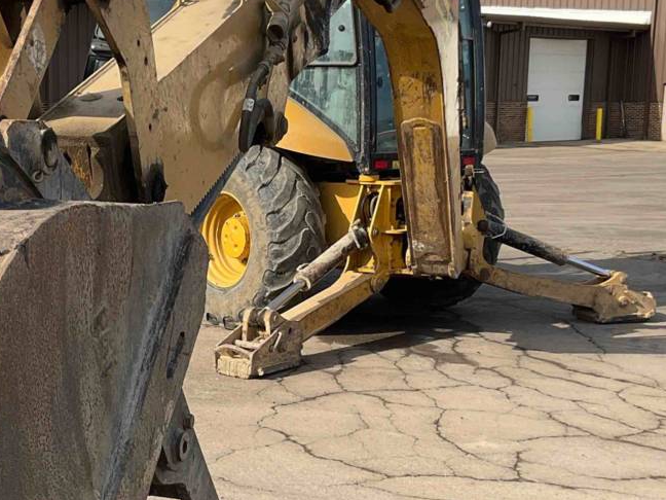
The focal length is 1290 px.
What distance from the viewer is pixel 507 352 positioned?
310 inches

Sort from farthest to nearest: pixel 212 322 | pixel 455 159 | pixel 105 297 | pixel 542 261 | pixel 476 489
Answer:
pixel 542 261 > pixel 212 322 > pixel 455 159 > pixel 476 489 > pixel 105 297

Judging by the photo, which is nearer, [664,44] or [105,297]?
[105,297]

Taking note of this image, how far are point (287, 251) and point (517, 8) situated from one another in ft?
120

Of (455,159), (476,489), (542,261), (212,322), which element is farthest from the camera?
(542,261)

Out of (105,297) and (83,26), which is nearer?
(105,297)

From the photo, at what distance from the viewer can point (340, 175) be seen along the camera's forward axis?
317 inches

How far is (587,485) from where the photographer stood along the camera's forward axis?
17.5 feet

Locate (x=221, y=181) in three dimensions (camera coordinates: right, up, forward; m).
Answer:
(-0.28, 0.17, 3.22)

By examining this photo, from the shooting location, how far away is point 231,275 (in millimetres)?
8505

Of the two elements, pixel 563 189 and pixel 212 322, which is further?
pixel 563 189

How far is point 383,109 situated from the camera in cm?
788

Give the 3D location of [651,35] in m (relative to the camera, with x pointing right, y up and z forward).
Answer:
(9.20, 6.21, 39.12)

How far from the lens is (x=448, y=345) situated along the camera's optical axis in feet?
26.4

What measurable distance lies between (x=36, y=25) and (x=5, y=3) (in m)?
0.18

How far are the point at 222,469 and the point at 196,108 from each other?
2.68 meters

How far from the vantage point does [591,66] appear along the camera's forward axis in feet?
128

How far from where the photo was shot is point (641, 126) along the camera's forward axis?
39.5 metres

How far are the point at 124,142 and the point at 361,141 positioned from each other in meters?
5.11

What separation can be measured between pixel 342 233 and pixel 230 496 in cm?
326

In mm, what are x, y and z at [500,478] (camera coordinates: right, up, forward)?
(690, -950, 5390)

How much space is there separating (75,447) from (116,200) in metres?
0.84

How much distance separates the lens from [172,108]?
2878mm
